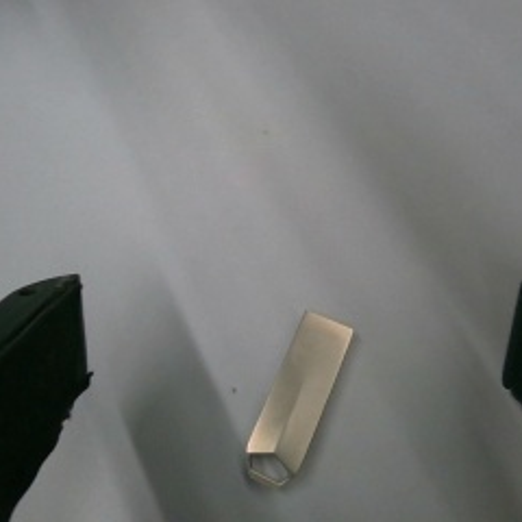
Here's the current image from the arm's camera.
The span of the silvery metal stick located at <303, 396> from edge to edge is 1.2 cm.
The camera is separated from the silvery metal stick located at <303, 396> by 10.5 cm.
